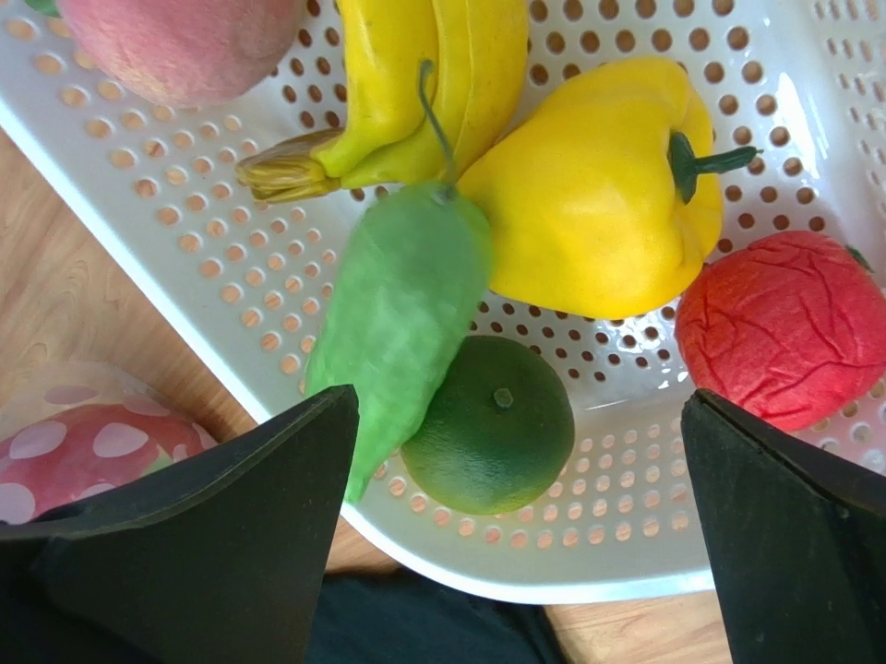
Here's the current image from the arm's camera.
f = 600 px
A curtain drawn across the picture starting from the right side would cover which first, the peach or the red fruit seen at x=781, y=326? Answer: the red fruit
Sweeping across the picture rightward, which of the red fruit seen at x=781, y=326 or the peach gets touched first? Answer: the peach
